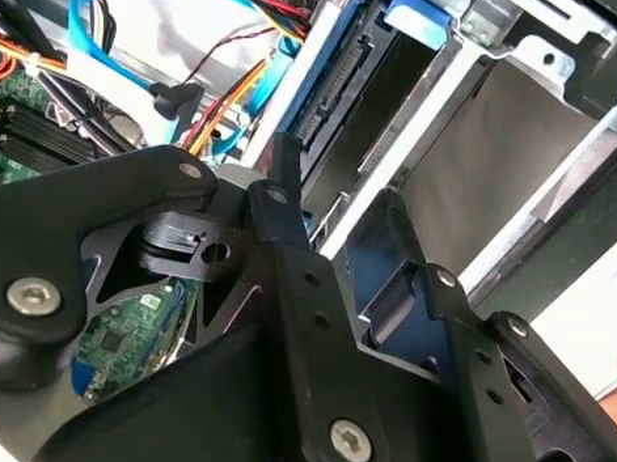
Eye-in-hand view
Query: So how far away from us is the spot at (270, 326) in this picture, in metres? Just the number.
Result: 0.084
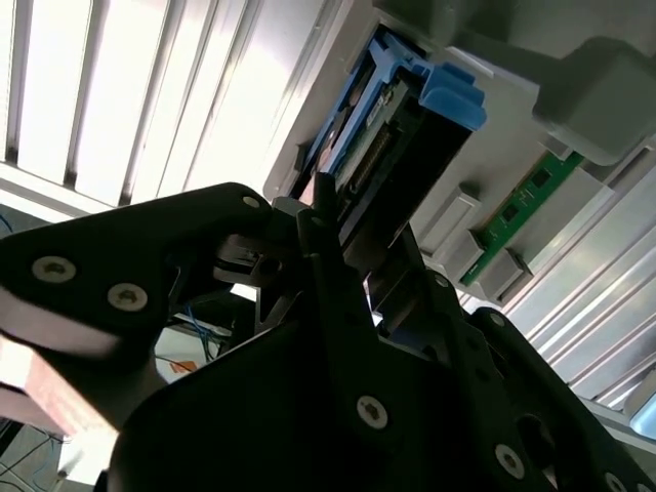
Query: So how far away from us is the spot at (128, 248) in this picture, in metres? Just the number.
Result: 0.078
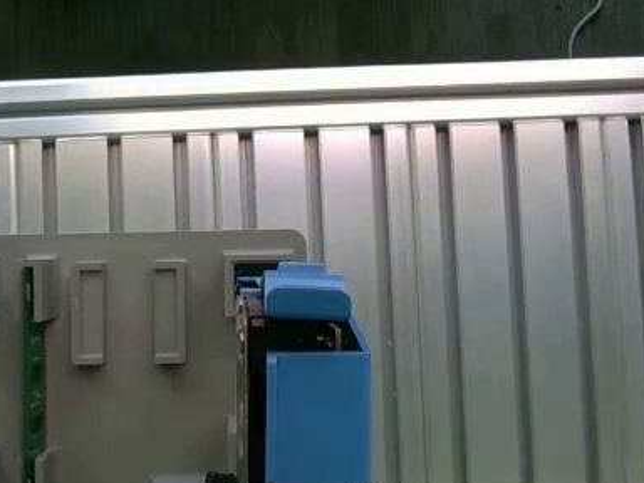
Query: So how far away from us is the spot at (604, 69) in this picture, in metres? Just the number.
Result: 0.421
